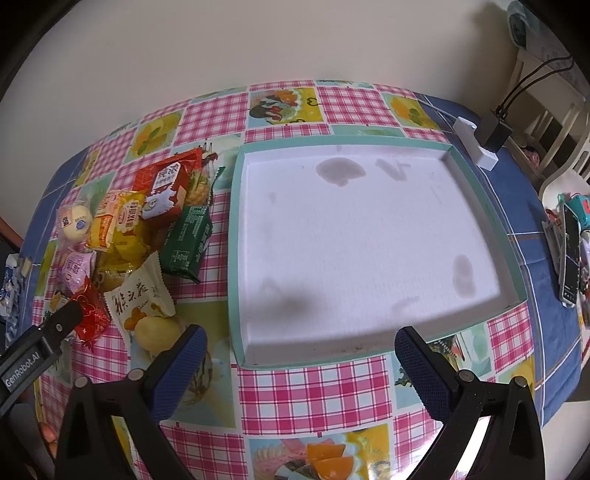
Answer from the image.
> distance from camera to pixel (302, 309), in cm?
18.5 centimeters
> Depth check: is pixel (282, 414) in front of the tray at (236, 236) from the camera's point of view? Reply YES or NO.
YES
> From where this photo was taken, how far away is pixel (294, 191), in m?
0.235 meters
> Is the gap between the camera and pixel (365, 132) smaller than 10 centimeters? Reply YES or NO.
NO
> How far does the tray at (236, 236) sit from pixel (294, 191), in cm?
8.6 centimeters
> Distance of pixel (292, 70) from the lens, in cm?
33.0 centimeters
